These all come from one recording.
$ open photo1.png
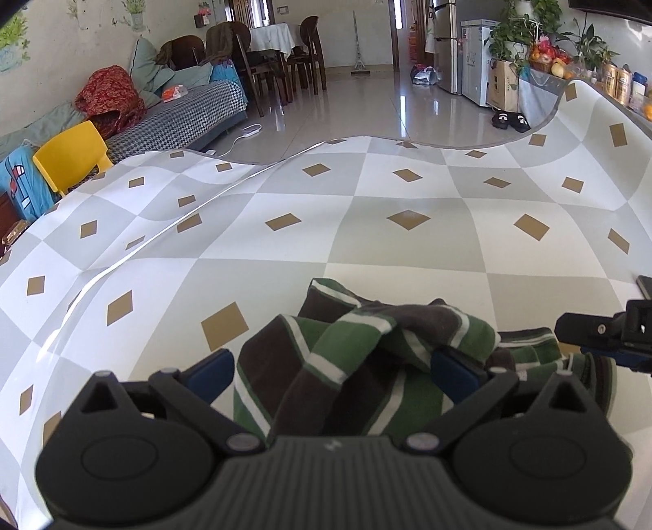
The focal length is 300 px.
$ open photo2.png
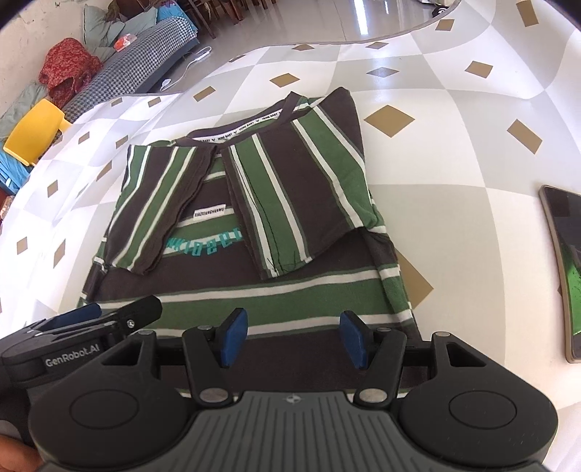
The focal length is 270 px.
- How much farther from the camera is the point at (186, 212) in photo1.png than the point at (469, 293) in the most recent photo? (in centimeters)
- 45 centimeters
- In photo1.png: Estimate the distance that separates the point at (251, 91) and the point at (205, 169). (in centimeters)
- 169 centimeters
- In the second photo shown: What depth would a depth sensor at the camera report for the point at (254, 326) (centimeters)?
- 19 centimeters
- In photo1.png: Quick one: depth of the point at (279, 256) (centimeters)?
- 35 centimeters
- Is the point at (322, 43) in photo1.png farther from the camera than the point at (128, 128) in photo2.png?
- Yep
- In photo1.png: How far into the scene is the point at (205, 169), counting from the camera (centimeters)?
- 76 centimeters
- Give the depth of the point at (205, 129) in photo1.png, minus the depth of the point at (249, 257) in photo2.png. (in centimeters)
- 123 centimeters
